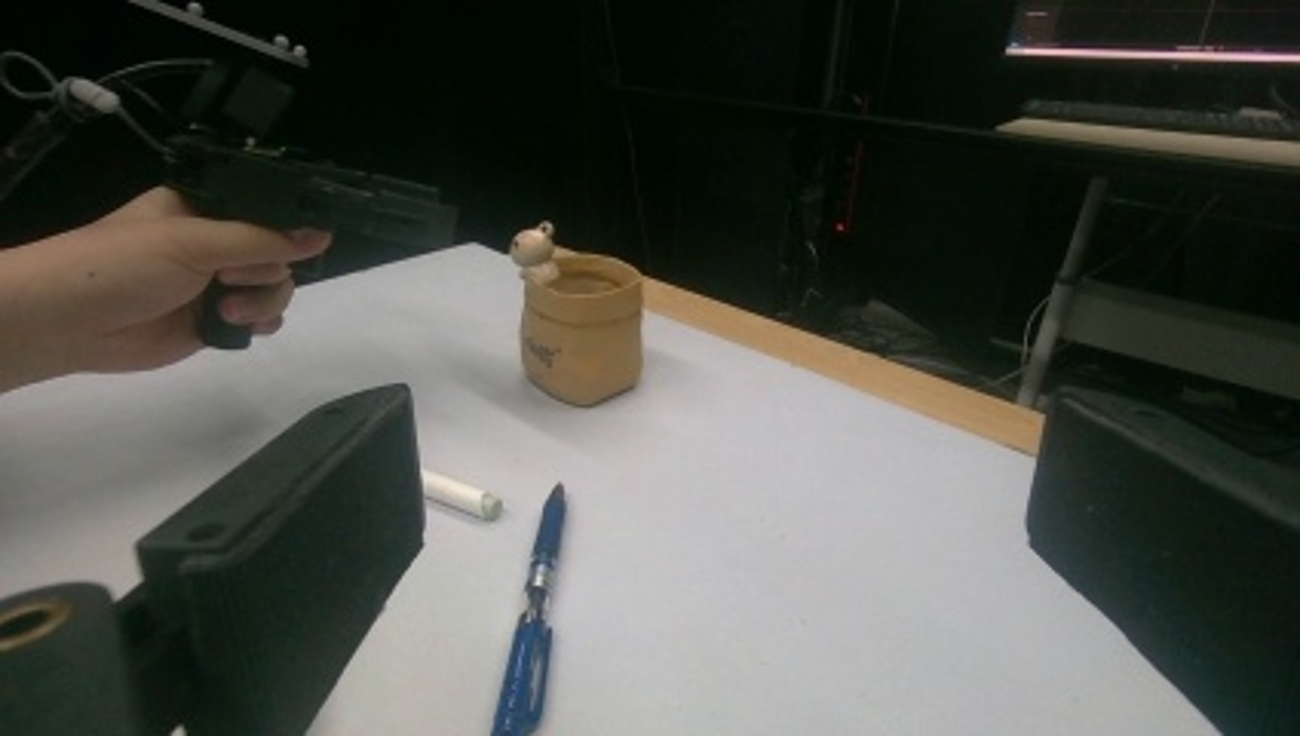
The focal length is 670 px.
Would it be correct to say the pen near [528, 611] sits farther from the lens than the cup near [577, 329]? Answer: no
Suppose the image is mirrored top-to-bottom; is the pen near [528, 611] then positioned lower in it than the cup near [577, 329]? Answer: no
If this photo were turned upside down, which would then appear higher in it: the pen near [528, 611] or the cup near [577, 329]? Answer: the pen
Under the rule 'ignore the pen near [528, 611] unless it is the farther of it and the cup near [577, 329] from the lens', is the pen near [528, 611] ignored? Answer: yes
